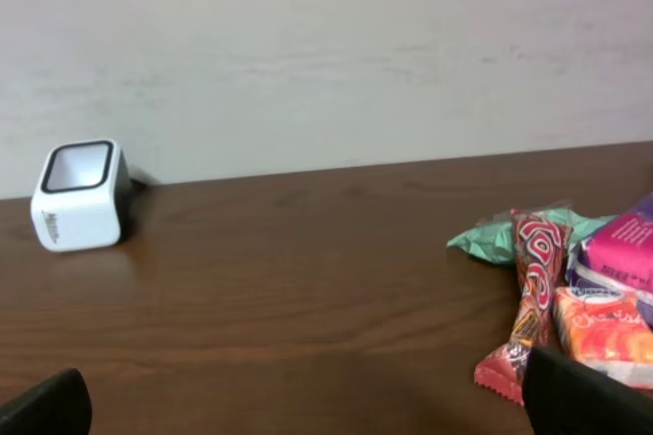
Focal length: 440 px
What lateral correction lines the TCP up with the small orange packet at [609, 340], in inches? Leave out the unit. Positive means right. 8.0
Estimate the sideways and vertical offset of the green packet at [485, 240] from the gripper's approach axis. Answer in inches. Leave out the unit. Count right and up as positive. [6.7, -3.6]
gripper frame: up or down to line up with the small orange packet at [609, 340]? down
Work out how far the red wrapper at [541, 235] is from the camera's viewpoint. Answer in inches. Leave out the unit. 13.3
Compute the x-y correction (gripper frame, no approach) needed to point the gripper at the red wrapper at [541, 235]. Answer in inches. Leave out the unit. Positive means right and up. [7.6, -2.7]
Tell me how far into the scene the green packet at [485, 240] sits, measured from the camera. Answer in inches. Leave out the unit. 15.3
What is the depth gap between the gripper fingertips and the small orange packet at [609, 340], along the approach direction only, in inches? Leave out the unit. 6.1
